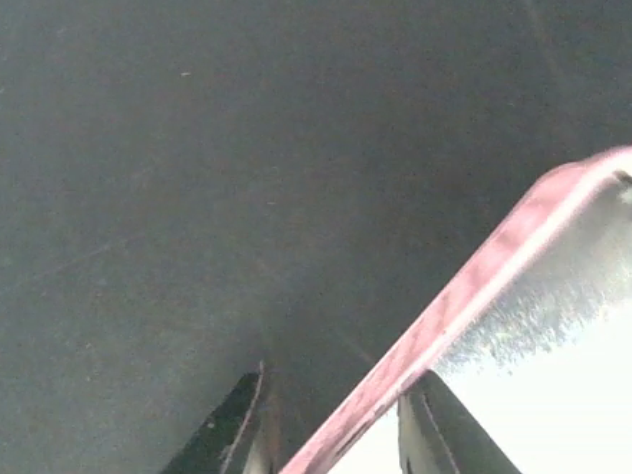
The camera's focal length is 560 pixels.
Depth estimate for pixel [509, 336], please.
=> approximately 12.6 centimeters
What's the camera's distance to pixel [233, 372]?
=> approximately 14.6 centimeters
Is it pixel [589, 197] or pixel [150, 85] that's closer to the camera?
=> pixel [589, 197]
What depth would a depth sensor at the camera report for pixel [154, 213]?
=> approximately 15.0 centimeters
how far away is pixel [55, 467] from the camera in this shot
=> approximately 16.1 centimeters
Measure pixel [509, 336] to pixel [154, 213], straight line.
=> approximately 9.4 centimeters
How far from the camera would you say pixel [260, 233] is?
=> approximately 14.3 centimeters
